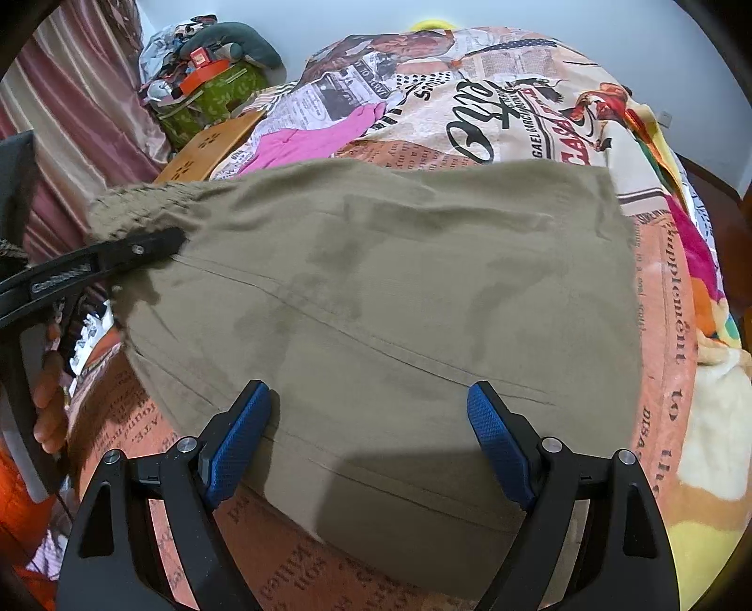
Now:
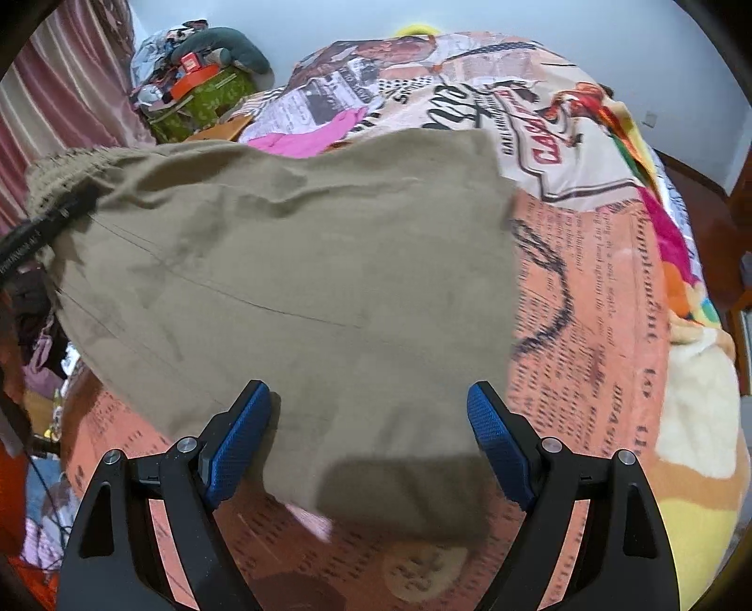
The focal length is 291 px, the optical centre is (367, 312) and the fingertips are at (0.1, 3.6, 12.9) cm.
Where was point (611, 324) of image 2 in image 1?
[641, 343]
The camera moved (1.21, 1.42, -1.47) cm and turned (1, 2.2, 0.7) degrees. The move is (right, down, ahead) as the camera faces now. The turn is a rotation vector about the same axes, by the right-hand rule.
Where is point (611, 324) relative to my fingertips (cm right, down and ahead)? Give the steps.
Match in image 1: (641, 343)
Lens distortion: too large to triangulate
Estimated depth ~ 16.6 cm
Right of the camera ~ 18.9 cm
Down from the camera ~ 0.9 cm
From the fingertips = (right, down, depth) - fingertips = (18.9, 0.9, 16.6) - (0.1, 3.6, 12.9) = (18.8, -2.7, 3.7) cm
Would closing now pinch that exact spot? no
